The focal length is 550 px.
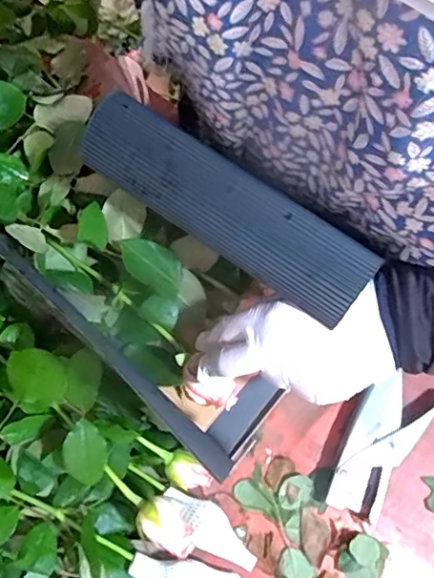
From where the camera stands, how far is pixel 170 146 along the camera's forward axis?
35.6cm

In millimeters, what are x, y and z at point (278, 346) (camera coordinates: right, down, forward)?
(39, 38, 363)

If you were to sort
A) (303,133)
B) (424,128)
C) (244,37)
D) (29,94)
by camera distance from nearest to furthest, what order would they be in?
1. (424,128)
2. (244,37)
3. (303,133)
4. (29,94)

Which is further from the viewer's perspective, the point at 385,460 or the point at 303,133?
the point at 385,460

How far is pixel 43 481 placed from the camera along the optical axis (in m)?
0.434

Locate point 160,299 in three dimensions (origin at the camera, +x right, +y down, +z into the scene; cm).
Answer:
(-4.4, 0.8, 42.2)

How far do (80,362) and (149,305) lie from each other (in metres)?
0.069

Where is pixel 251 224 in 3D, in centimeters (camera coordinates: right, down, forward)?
(2.1, -4.1, 35.1)

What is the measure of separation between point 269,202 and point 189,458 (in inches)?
9.27

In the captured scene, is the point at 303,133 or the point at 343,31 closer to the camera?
the point at 343,31

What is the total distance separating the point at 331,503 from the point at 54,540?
0.769ft

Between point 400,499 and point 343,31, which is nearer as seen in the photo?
point 343,31

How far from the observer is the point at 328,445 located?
1.729ft

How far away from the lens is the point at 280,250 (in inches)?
13.75

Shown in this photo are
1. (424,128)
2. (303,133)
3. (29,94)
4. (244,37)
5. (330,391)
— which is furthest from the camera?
(29,94)

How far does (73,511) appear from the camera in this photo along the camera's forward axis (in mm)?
425

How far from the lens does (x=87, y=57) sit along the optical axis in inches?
25.24

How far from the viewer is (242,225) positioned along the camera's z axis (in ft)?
1.156

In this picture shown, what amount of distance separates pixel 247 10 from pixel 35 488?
0.376m

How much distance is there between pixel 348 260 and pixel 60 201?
0.245 m

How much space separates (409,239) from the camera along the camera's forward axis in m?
0.329

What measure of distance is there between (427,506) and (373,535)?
0.059m

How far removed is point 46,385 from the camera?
15.51 inches
